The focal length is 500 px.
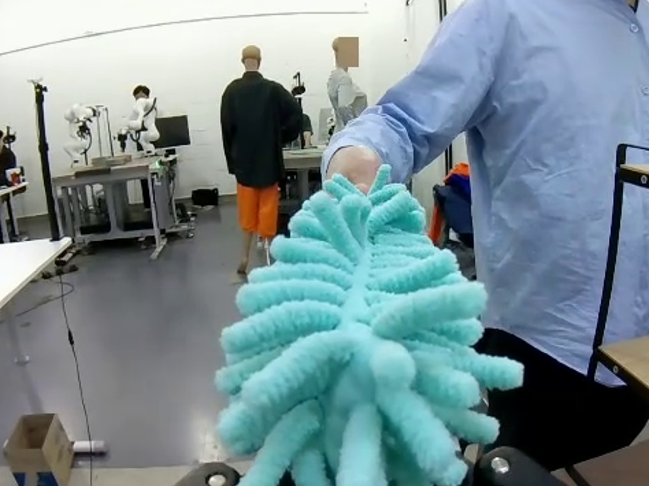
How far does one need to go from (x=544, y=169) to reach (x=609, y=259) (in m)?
0.207

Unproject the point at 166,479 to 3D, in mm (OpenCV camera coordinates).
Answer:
(-617, 921, 1719)

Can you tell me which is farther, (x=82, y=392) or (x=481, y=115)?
(x=82, y=392)

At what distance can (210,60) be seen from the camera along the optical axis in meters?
6.260

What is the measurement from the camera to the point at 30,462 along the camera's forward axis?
1.494 metres

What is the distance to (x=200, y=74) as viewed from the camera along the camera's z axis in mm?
6290

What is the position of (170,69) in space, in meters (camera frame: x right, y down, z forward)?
(-2.048, -2.330, 6.151)

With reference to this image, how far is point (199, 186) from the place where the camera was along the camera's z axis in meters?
6.835

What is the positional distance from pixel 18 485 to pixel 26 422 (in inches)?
10.82

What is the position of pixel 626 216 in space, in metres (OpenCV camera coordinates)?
(0.395, -0.036, 0.568)

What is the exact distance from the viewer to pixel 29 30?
5381 millimetres

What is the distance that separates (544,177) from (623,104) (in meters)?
0.152

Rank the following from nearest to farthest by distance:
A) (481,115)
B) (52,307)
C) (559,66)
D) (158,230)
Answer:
(559,66) < (481,115) < (52,307) < (158,230)

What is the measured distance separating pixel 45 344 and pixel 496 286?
3100 millimetres

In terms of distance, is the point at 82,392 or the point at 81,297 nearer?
the point at 82,392

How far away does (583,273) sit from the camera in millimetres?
594

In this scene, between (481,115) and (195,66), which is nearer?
(481,115)

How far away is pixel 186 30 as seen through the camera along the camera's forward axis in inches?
237.62

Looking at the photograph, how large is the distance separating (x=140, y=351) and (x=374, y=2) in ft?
19.028

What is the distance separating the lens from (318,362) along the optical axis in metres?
0.084

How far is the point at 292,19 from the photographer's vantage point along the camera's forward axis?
633.2 centimetres

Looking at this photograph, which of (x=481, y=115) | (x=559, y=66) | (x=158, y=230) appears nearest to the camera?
(x=559, y=66)

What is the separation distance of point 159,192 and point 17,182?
1.560 metres
